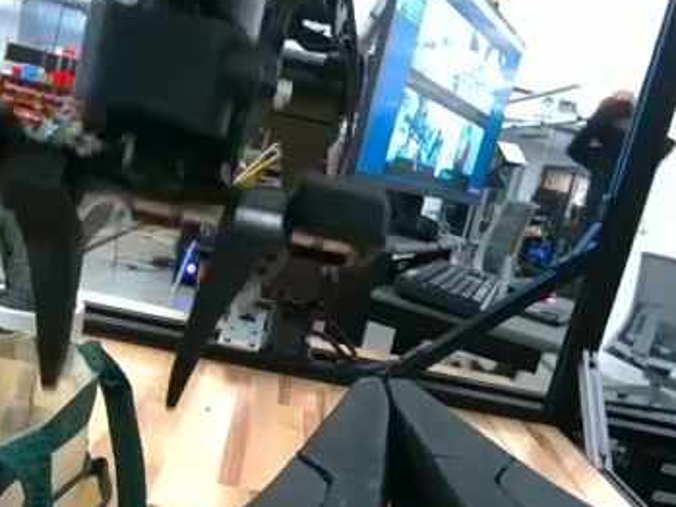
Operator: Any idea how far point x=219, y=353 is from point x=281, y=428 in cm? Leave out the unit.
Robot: 18
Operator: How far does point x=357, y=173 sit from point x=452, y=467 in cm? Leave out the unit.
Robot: 106
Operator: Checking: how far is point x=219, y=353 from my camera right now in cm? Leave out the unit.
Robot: 76
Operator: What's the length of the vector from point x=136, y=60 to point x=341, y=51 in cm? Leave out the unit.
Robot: 35
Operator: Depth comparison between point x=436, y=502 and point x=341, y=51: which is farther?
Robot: point x=341, y=51
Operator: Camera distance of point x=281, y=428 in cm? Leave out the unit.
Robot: 61
